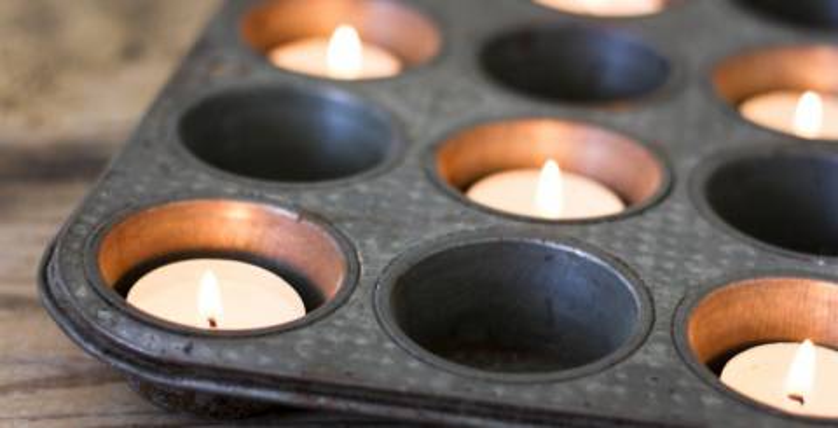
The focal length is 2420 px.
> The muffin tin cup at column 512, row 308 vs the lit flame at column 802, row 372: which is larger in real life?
the muffin tin cup
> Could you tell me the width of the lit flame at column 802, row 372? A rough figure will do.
5 millimetres
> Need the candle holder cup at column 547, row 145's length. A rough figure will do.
57 millimetres
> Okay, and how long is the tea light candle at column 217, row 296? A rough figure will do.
38 millimetres
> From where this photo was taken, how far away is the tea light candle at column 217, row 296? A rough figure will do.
534 millimetres
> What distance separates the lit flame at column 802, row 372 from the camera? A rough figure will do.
523 millimetres
